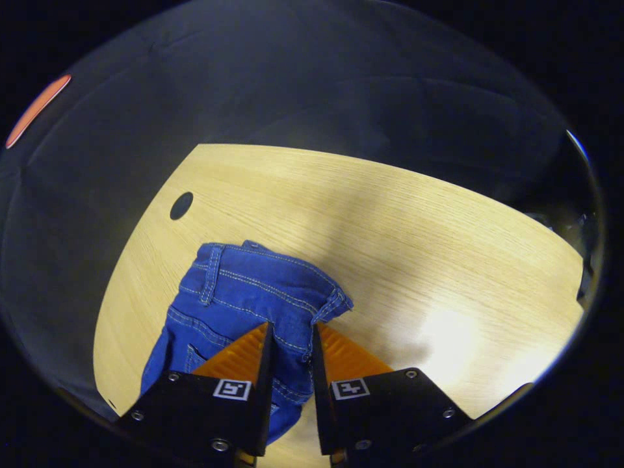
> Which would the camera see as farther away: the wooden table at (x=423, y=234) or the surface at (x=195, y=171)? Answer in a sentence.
I think the surface at (x=195, y=171).
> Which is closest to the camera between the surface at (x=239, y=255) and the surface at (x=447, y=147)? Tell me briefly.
The surface at (x=239, y=255), by the look of it.
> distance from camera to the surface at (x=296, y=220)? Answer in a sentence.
I'd say 7.3 inches.
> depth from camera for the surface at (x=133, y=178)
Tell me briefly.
10.0 inches, roughly.
